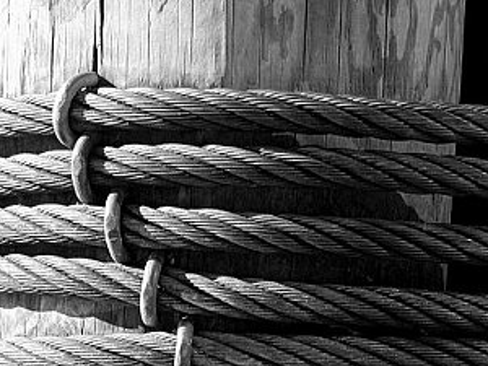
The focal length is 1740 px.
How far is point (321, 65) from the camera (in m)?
1.094
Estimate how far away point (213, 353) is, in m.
1.078
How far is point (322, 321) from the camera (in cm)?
108.5
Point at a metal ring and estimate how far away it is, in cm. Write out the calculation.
Location: (67, 103)
Edges: (57, 139), (90, 70)
Size in the image = sqrt((90 - 57)^2 + (139 - 70)^2) = 76 px
Physical size: about 4.7 cm
Depth = focal length * physical size / size in the image = 1740 * 4.7 / 76 = 107.6 cm
